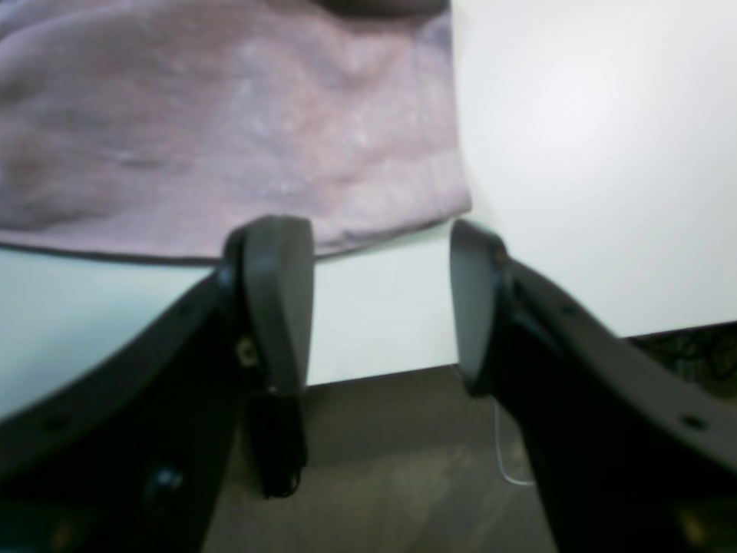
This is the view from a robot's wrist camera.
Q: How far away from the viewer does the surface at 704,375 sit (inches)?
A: 42.0in, roughly.
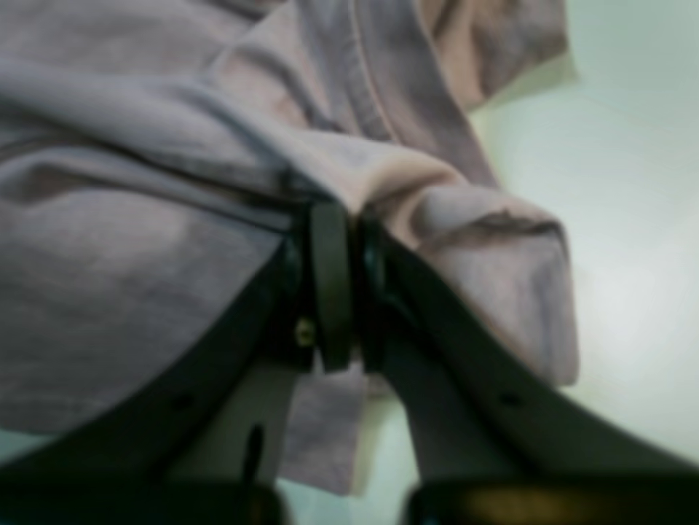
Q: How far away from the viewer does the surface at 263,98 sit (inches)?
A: 5.2in, roughly.
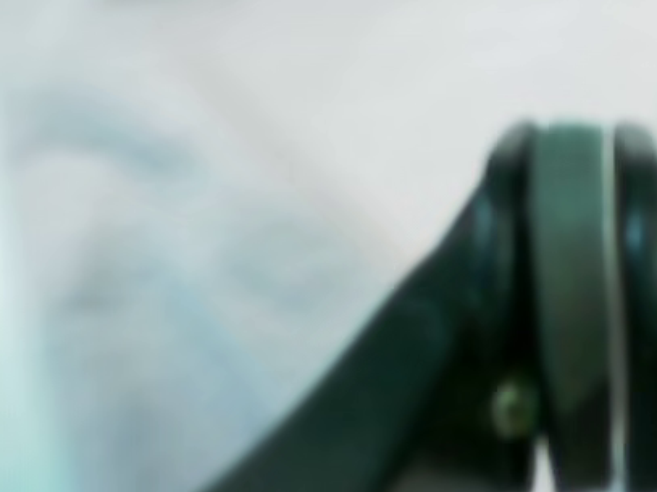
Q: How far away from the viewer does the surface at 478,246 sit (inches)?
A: 3.6in, roughly.
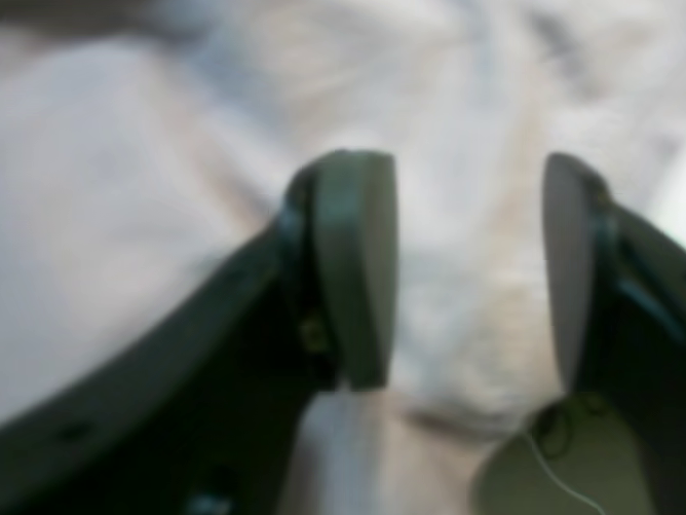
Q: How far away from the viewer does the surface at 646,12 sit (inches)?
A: 6.4in, roughly.
